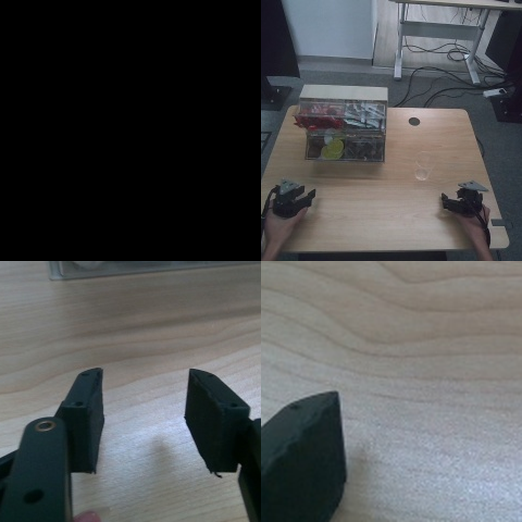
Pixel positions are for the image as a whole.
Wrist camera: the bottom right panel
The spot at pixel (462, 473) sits 102mm from the camera.
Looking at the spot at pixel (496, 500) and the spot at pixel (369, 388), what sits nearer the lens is the spot at pixel (496, 500).
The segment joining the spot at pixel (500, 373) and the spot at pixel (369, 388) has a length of 37mm.
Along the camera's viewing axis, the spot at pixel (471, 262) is 135mm out.
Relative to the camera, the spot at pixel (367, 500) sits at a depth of 103mm.
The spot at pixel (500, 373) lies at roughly 113mm from the camera.
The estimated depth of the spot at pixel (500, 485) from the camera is 98mm.
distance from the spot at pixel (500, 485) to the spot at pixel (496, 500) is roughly 4mm
